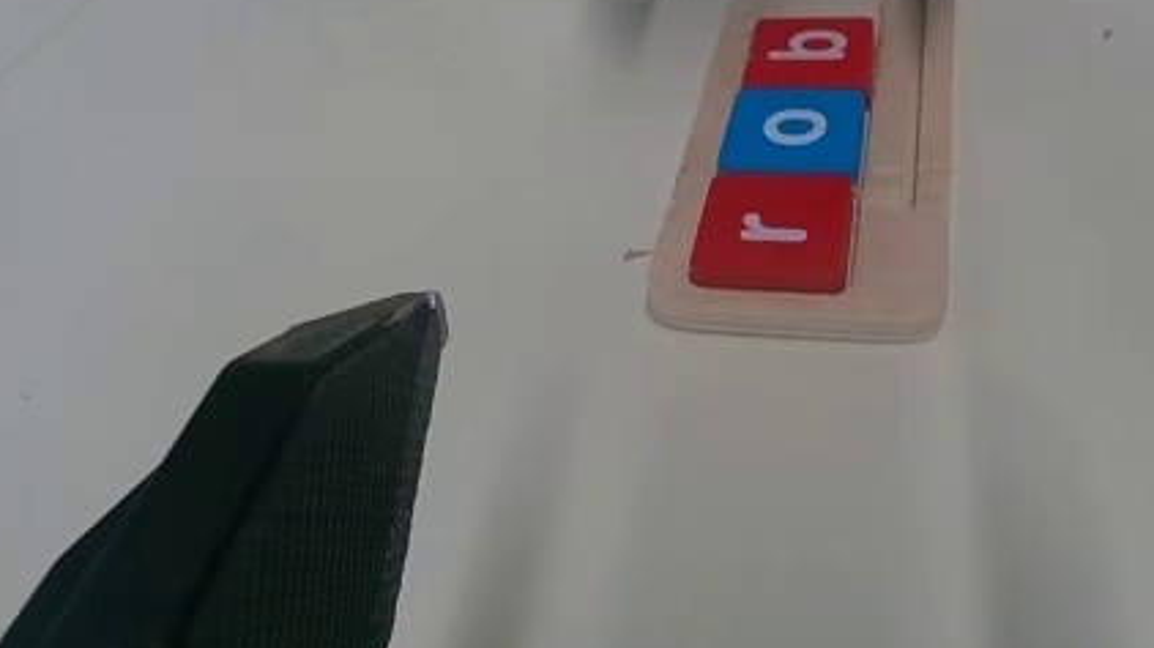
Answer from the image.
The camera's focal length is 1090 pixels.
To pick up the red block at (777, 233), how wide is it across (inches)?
1.3
